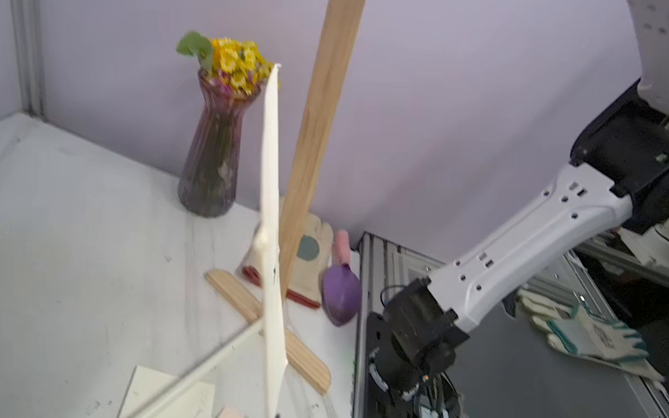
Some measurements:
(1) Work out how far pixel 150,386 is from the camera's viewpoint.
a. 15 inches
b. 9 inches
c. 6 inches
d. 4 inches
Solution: a
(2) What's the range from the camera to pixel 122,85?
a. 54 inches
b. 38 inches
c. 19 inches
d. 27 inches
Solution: d
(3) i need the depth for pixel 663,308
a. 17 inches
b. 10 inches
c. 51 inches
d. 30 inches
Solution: c
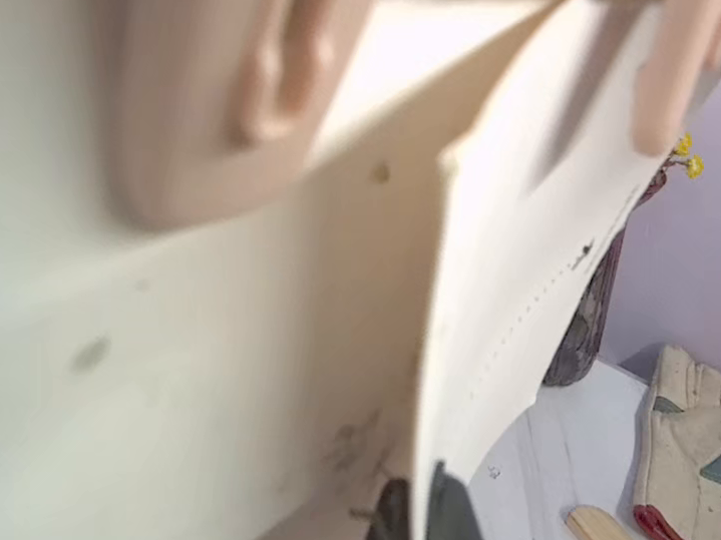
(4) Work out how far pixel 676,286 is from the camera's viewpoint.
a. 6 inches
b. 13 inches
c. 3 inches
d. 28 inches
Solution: d
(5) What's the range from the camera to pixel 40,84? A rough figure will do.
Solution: 2 inches
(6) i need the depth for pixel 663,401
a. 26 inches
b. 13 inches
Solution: a
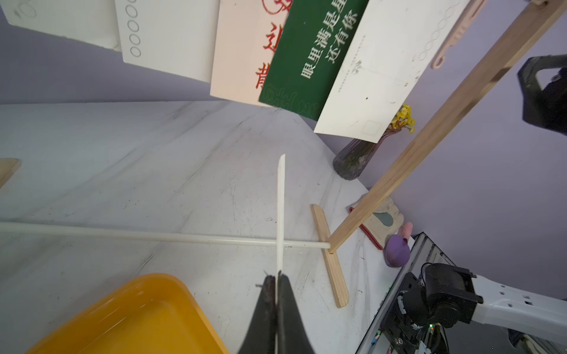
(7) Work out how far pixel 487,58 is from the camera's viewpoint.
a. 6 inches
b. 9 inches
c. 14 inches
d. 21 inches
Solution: b
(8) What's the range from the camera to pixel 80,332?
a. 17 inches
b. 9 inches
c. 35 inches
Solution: b
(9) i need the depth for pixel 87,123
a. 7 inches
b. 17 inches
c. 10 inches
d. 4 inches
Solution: b
